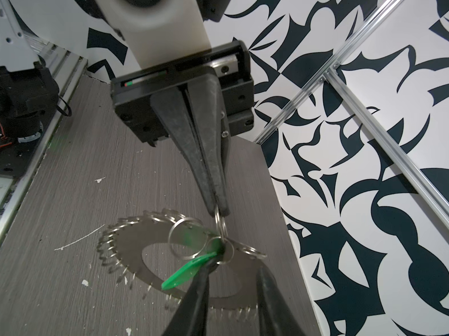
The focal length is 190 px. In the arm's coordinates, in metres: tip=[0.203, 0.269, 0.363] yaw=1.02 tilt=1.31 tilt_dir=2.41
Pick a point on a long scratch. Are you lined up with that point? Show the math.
Long scratch: at (61, 248)
Spot straight below the gripper: below the image
Offset right in the image ≈ -0.114 m
Offset up in the image ≈ 0.112 m
Image right, in the arm's axes = (cos(yaw), sin(yaw)) = (cos(1.02), sin(1.02)) = (0.523, 0.852)
Image up, in the arm's axes = (-sin(yaw), cos(yaw)) = (-0.852, 0.523)
Move = offset right · image right + offset up · image up = -0.114 · (0.523, 0.852) + 0.112 · (-0.852, 0.523) = (-0.155, -0.039) m
Goal = tip + move = (0.203, 0.269) + (-0.155, -0.039) = (0.048, 0.230) m
Distance to move = √((-0.155)² + (-0.039)²) = 0.160 m
Lined up (within 0.02 m)? 0.160 ≥ 0.02, so no
